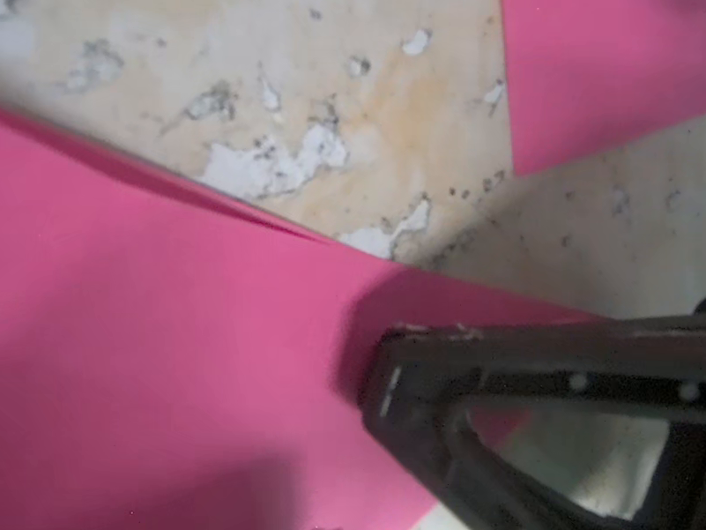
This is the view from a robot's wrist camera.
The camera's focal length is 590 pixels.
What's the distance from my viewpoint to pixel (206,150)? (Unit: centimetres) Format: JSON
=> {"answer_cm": 9}
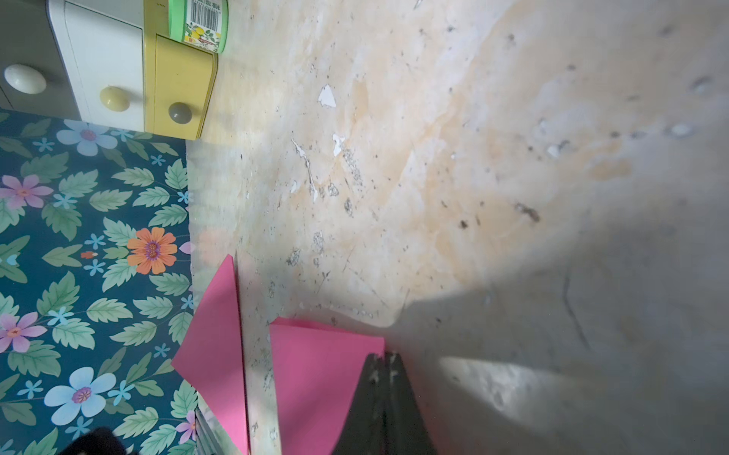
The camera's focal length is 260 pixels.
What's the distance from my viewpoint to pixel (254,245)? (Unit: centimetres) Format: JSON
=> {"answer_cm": 25}
